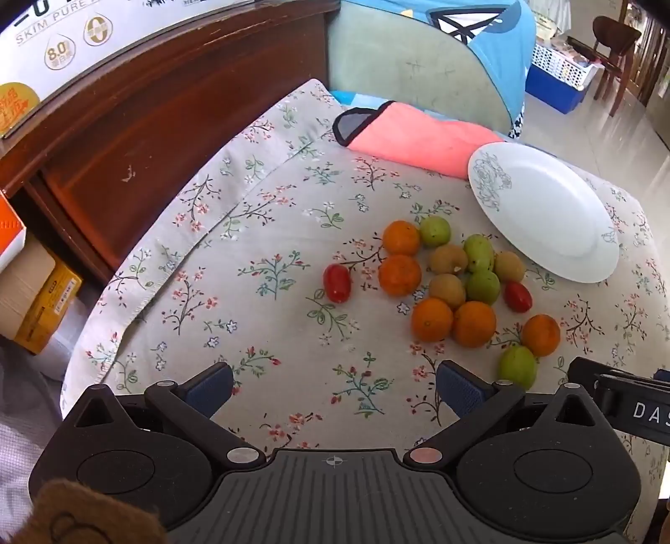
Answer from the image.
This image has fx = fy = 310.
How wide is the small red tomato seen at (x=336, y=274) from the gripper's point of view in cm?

2.0 cm

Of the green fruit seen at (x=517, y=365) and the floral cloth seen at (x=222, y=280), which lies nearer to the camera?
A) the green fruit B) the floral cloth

A

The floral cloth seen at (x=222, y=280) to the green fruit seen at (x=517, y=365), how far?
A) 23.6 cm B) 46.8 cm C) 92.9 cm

A

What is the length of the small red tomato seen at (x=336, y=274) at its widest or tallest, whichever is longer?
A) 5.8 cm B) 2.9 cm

B

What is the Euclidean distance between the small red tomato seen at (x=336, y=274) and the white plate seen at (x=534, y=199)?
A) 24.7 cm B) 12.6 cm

A

